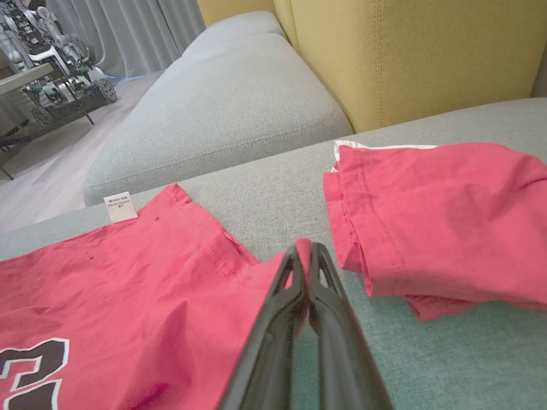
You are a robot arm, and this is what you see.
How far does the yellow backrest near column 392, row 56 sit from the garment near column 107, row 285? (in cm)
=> My estimate is 43.8 centimetres.
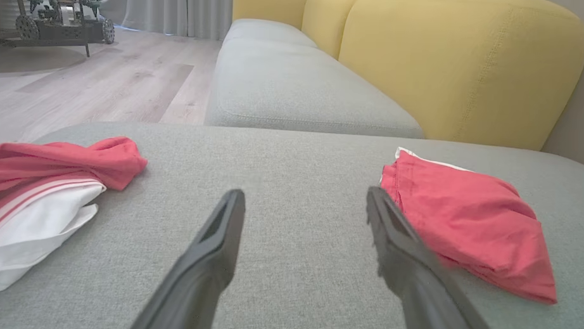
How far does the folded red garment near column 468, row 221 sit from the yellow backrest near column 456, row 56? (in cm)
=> My estimate is 59.4 centimetres.
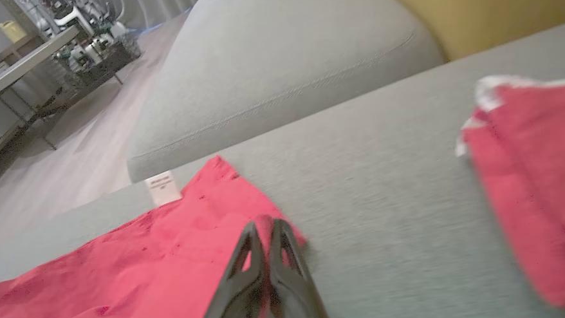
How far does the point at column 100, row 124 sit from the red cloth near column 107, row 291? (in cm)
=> My estimate is 183.8 centimetres.
